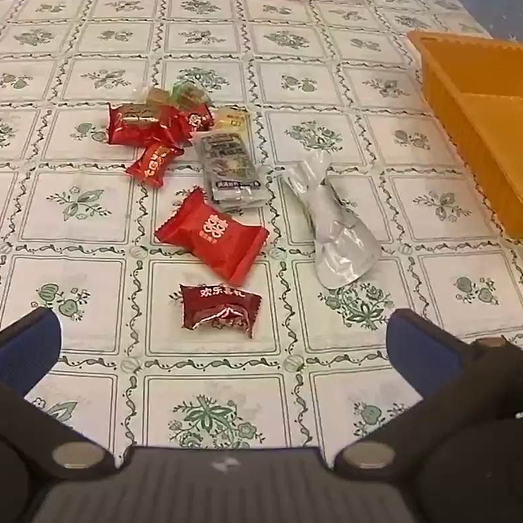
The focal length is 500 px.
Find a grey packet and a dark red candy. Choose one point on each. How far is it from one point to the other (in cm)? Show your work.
Grey packet: at (228, 171), depth: about 38.9 cm
Dark red candy: at (218, 308), depth: about 31.0 cm
Difference in the image plane: about 9.0 cm
Depth difference = 38.9 - 31.0 = 7.9 cm
Straight-line distance = sqrt(difference in the image plane^2 + depth difference^2) = sqrt(9.0^2 + 7.9^2) = 12.0 cm
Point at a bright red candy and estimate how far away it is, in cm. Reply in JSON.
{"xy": [211, 235], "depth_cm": 34.1}
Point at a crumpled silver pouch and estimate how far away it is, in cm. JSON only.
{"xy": [330, 222], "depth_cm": 36.2}
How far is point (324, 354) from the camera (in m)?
0.307
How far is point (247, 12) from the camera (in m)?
0.626
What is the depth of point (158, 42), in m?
0.558
